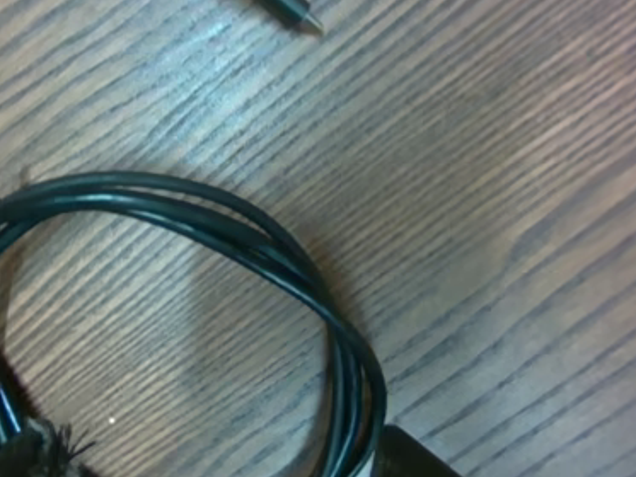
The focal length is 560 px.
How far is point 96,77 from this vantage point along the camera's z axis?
0.16 m

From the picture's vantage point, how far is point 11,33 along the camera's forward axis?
0.522 feet

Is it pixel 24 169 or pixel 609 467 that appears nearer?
pixel 24 169

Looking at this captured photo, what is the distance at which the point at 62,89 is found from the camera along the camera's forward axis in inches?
6.39

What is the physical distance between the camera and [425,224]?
6.89 inches

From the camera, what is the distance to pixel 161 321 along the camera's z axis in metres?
0.17

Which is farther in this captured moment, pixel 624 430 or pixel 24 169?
pixel 624 430

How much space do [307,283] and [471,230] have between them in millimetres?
56

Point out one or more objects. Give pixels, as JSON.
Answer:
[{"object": "cables", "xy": [98, 188]}]

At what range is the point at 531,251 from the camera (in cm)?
17.8

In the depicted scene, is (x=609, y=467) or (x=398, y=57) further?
(x=609, y=467)

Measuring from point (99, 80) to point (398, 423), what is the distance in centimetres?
14.4

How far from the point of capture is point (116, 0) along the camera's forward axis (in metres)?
0.16

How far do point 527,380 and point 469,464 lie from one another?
0.108ft

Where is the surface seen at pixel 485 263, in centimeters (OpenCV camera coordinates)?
(5.0, 0.8, 17.8)

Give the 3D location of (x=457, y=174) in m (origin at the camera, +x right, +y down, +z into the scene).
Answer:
(0.040, -0.019, 0.173)

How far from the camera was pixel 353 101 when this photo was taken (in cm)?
16.9

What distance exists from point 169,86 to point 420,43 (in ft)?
0.24
